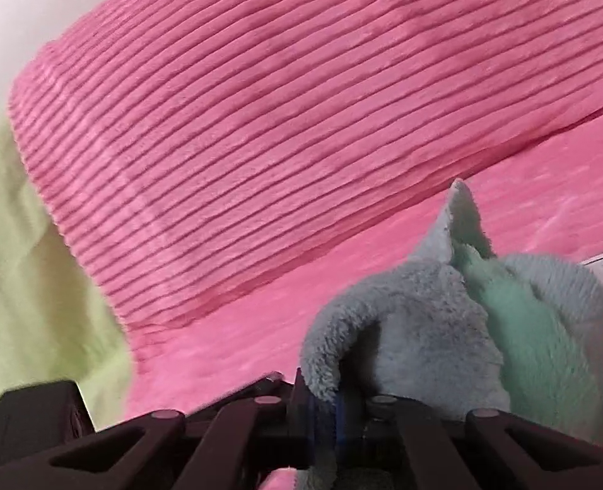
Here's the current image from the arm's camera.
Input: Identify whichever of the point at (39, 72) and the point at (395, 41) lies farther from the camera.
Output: the point at (39, 72)
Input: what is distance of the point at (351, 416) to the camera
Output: 3.8 inches
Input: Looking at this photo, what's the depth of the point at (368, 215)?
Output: 19.6 inches
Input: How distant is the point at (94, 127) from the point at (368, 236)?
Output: 14.1 inches
